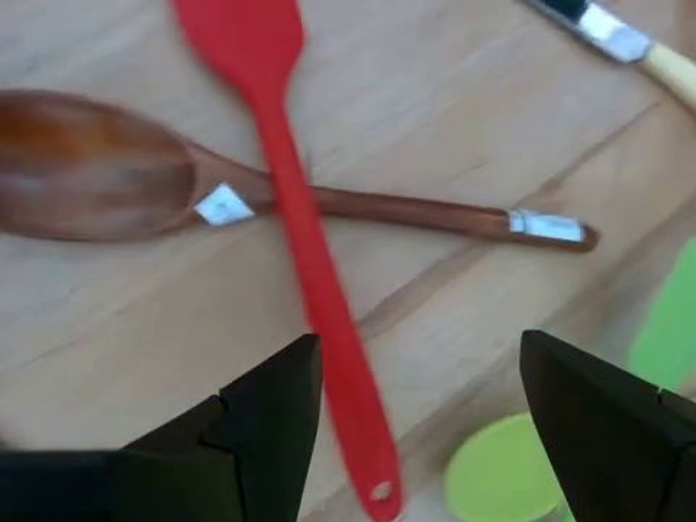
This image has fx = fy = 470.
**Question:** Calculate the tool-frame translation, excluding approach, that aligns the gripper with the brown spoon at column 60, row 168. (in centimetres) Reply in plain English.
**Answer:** To center the brown spoon at column 60, row 168 on the tool axis, the gripper moves 9.2 cm to the left and 3.8 cm up.

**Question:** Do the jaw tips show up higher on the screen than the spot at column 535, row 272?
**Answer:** No.

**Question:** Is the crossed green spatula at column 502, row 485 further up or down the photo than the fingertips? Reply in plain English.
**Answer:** The crossed green spatula at column 502, row 485 is further down in the photo.

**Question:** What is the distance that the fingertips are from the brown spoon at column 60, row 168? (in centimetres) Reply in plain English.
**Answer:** The separation between the fingertips and the brown spoon at column 60, row 168 measures 10.3 cm.

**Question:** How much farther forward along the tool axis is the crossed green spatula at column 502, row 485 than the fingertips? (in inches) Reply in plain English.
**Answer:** The forward offset of the crossed green spatula at column 502, row 485 from the gripper's fingertips along the tool axis is 1.3 in.

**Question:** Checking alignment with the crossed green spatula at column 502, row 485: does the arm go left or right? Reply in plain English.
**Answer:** The side of the gripper that the crossed green spatula at column 502, row 485 is on is the right.

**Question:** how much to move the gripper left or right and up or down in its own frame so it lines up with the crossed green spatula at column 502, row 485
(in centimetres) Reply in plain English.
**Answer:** Aligning the claw with the crossed green spatula at column 502, row 485 in the end effector's frame takes 3.5 cm to the right and 7.5 cm down.

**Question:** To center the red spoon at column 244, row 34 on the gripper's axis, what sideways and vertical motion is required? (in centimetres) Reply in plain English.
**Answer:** To center the red spoon at column 244, row 34 on the tool axis, the gripper moves 5.1 cm to the left and 7.3 cm up.

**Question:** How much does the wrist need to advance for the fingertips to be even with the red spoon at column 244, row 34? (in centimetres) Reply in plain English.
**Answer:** Depth-wise, along the approach, the red spoon at column 244, row 34 lies in front of the fingers by 6.4 cm.

